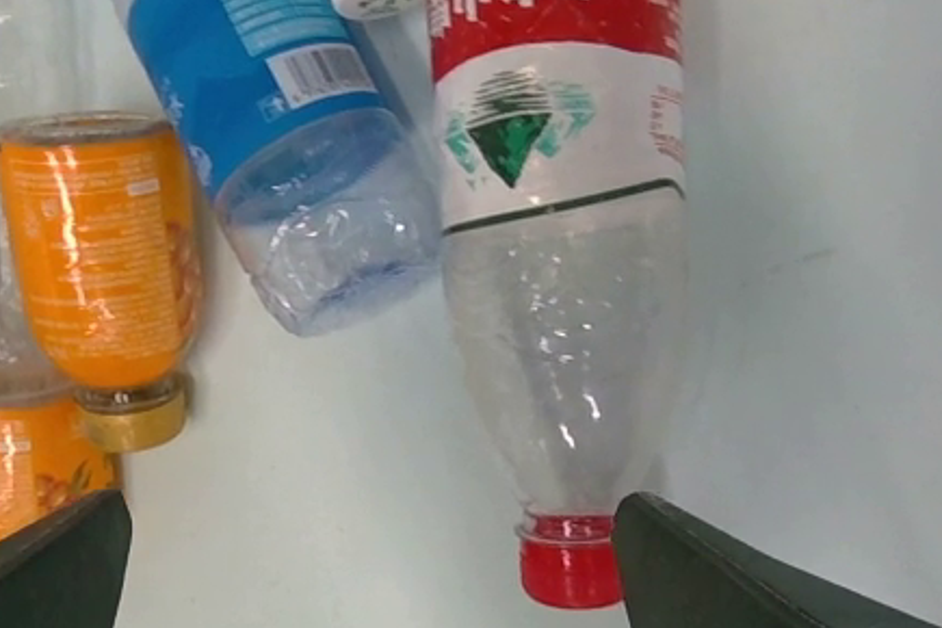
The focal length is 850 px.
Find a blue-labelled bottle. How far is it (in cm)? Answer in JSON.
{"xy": [258, 57], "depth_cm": 22.8}
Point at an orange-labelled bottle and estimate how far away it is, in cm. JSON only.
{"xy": [100, 252], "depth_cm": 27.0}
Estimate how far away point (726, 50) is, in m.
0.224
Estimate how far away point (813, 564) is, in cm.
23.5
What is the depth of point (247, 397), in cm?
32.4
